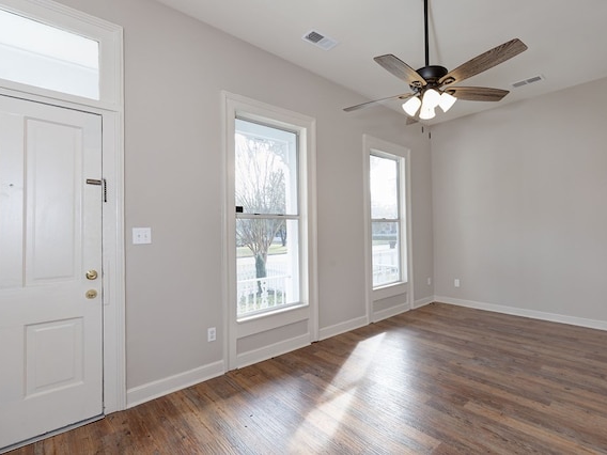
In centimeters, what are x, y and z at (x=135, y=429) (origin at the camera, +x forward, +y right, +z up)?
(212, -110, -133)

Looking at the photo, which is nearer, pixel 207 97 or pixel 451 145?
pixel 207 97

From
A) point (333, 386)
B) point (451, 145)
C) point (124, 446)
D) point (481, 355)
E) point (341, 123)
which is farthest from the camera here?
point (451, 145)

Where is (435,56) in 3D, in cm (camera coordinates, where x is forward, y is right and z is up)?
(328, 141, 183)

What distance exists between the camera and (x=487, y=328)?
12.9 feet

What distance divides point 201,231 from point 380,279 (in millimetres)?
2841

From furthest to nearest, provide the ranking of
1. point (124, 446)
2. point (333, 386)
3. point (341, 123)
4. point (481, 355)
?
1. point (341, 123)
2. point (481, 355)
3. point (333, 386)
4. point (124, 446)

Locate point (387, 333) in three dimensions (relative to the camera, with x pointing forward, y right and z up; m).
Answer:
(3.86, 1.05, -1.32)

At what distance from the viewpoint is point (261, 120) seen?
3291mm

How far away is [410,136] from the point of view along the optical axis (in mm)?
5059

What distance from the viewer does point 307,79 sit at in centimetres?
364

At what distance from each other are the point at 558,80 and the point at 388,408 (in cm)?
432

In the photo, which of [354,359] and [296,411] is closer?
[296,411]

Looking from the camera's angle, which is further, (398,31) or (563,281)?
(563,281)

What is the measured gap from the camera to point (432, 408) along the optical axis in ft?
7.28

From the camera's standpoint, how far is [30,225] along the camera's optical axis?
2109 mm

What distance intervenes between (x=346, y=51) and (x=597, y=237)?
12.6ft

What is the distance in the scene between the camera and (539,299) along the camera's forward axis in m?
4.26

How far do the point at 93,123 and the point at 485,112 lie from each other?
508 cm

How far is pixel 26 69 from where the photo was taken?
2116mm

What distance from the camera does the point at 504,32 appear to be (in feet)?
9.36

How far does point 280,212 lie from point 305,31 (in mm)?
1781

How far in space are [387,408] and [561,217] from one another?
3677mm
